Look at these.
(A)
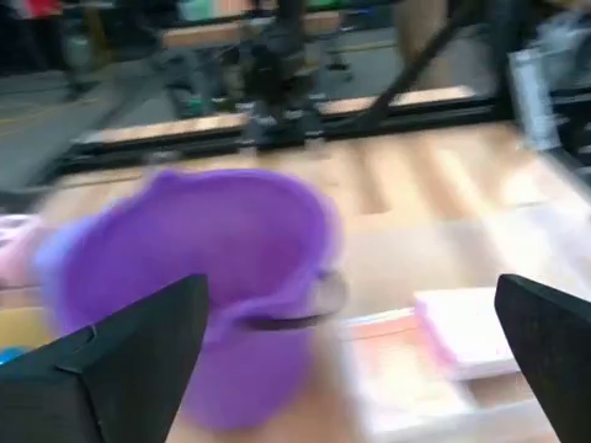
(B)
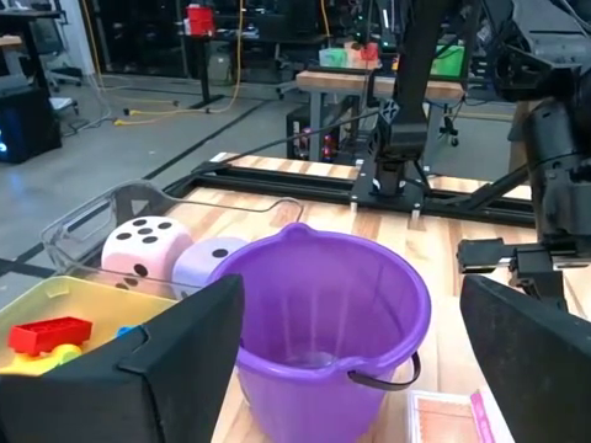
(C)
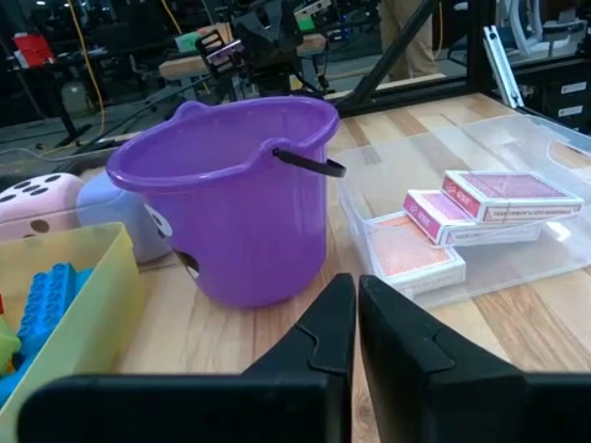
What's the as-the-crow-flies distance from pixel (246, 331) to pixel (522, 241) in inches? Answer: 9 inches
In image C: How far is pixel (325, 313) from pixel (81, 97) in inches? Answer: 201 inches
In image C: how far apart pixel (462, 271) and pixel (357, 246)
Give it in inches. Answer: 4 inches
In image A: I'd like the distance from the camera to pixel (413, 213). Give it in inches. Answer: 18 inches
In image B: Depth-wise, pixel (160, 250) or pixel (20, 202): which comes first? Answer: pixel (160, 250)
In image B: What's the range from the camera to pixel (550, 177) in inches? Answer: 11 inches
